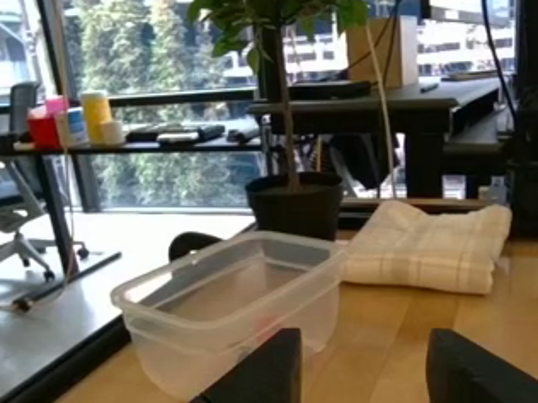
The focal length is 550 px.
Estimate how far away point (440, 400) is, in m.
0.10
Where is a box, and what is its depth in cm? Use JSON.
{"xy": [247, 278], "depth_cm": 52.1}
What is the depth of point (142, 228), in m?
3.68
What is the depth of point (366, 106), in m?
1.10
